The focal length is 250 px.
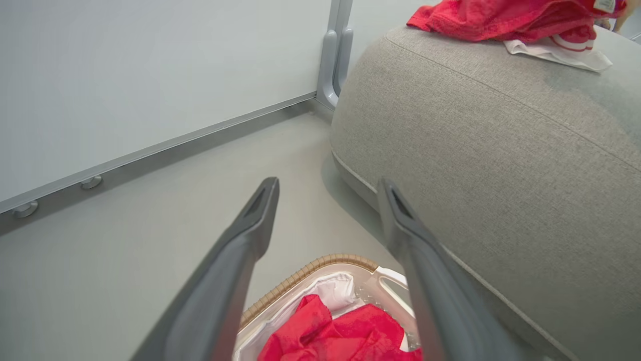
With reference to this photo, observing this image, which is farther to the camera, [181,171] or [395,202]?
[181,171]

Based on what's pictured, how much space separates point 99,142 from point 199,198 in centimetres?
18.8

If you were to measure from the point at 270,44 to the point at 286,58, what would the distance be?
62 mm

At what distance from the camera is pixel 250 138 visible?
634mm

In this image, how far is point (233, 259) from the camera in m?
0.069

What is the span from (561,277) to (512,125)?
17.7 cm

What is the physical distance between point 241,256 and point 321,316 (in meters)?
0.231

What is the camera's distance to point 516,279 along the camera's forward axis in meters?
0.296

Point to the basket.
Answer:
[330, 260]

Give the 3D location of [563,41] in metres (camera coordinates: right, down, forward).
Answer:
(0.298, -0.159, 0.283)

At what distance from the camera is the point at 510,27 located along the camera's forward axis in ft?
0.923

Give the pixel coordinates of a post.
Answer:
(335, 64)

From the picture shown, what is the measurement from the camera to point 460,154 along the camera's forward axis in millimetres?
291

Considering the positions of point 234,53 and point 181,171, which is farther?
point 181,171

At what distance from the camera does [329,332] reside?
0.252 meters

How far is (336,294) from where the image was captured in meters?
0.296

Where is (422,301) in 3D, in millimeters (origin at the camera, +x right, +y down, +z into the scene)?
(28, 35, 65)

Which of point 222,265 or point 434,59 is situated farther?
point 434,59

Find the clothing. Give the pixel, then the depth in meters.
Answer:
(340, 335), 0.258 meters

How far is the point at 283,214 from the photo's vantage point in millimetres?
495
